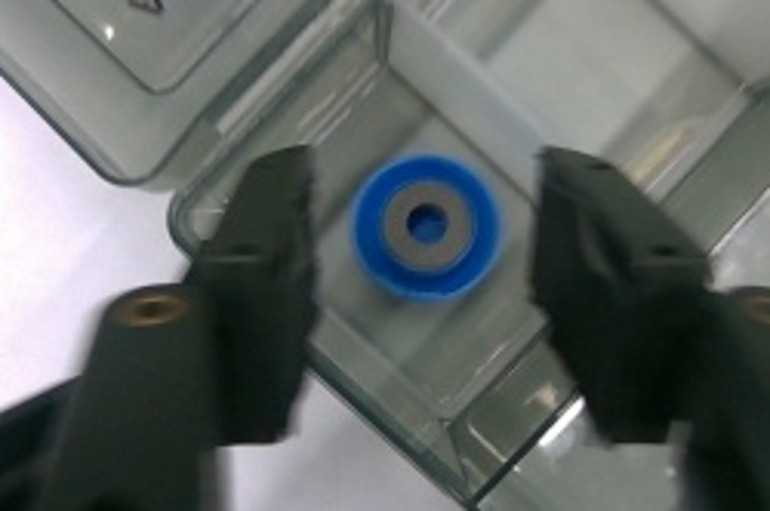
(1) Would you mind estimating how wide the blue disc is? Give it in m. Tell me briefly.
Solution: 0.027 meters, roughly.
